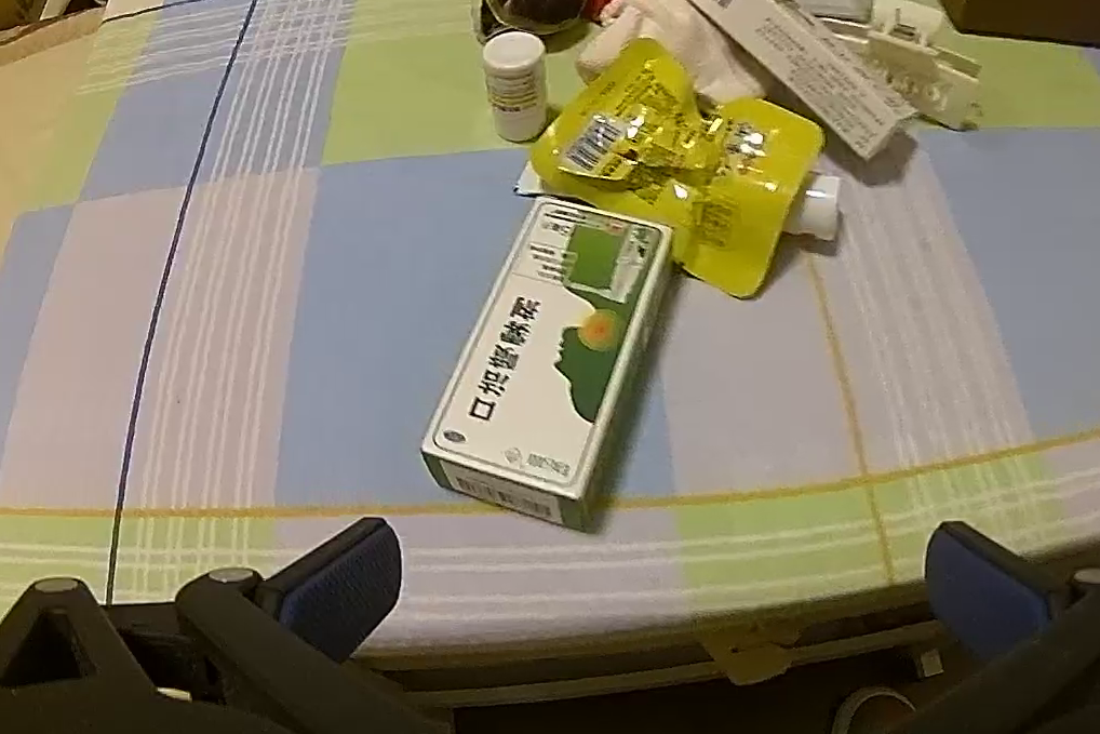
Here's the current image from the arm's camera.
[request] If a plate must go to the left of both the small white bottle near column 514, row 79 and the yellow spouted pouch in the image, which one must it go beside, the yellow spouted pouch or the small white bottle near column 514, row 79? Format: JSON
[reply] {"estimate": "the small white bottle"}
[request] If the robot was trying to centre the white clip, did its aim overshoot to the left? Format: JSON
[reply] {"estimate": "yes"}
[request] Of the two upright gridlines in a rule-of-thirds overlay, which one, right or left, is closer to the white clip? Format: JSON
[reply] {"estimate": "right"}
